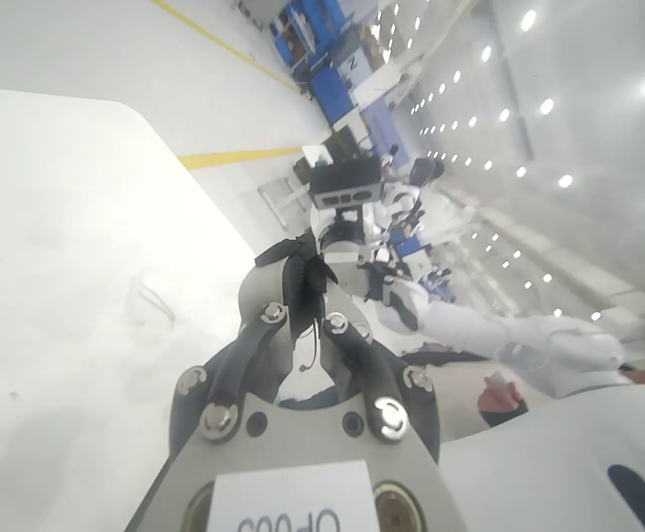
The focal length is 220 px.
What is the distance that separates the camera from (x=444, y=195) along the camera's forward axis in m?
6.561

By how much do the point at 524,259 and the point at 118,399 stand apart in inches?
272.95

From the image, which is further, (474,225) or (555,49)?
(474,225)

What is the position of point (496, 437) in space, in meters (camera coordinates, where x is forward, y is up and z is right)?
(0.319, -0.246, 0.264)

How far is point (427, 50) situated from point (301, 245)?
7992 millimetres

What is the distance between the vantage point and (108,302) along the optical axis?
0.368 meters

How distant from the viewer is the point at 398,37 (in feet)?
17.737

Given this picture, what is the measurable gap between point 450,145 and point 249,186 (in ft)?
22.159

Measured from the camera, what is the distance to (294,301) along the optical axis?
122 mm

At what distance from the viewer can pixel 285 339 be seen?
0.093 m

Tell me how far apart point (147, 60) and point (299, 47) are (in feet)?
14.852

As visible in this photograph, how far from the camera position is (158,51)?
1.779 meters

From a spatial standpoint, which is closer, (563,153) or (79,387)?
(79,387)

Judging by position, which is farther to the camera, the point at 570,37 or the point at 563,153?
the point at 563,153

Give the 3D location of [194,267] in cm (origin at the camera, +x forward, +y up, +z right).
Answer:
(52.4, -0.7, -26.9)

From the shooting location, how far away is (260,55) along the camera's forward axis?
3824 millimetres

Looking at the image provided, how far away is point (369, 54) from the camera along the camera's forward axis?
5.317 meters
